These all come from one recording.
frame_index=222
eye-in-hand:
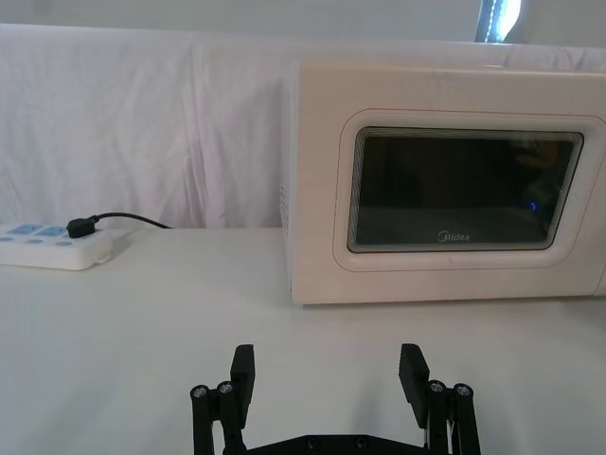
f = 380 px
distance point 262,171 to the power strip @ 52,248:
339 millimeters
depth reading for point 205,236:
594 millimeters
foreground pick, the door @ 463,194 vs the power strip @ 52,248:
the door
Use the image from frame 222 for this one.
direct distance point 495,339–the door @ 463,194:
146 millimeters
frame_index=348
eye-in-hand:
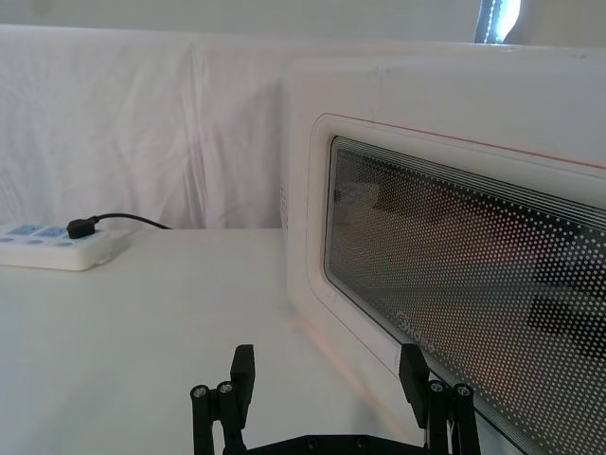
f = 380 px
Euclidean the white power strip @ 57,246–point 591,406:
539 millimeters
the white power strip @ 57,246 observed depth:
472 millimeters
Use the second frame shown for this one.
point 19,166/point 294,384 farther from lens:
point 19,166
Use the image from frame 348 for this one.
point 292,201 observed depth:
354 millimeters
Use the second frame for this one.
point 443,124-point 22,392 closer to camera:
point 443,124
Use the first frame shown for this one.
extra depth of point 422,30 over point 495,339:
469 millimeters
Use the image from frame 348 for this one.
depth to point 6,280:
450 millimeters
